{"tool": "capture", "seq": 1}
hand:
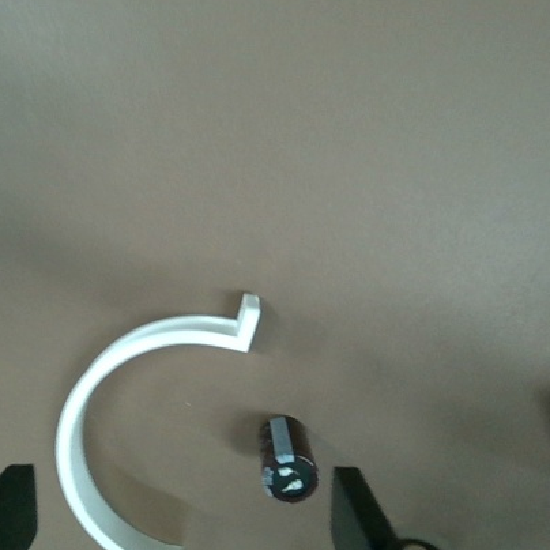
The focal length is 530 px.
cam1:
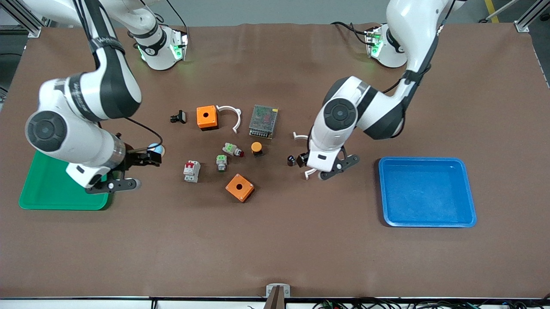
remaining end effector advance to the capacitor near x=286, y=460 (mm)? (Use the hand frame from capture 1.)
103 mm
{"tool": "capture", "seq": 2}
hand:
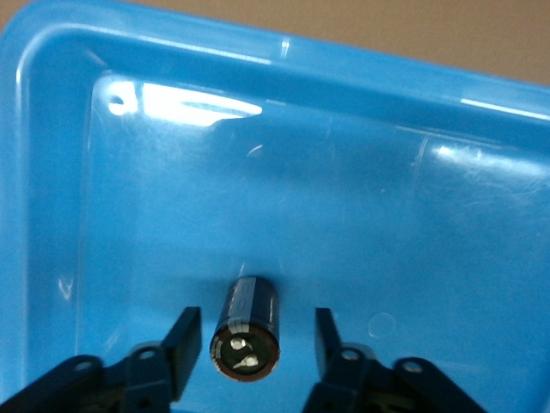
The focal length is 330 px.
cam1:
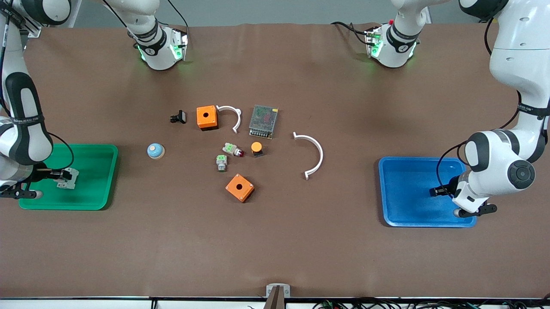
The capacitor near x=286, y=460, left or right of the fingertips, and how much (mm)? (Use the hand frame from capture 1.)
Right 46 mm
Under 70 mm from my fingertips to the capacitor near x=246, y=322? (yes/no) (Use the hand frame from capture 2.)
Yes
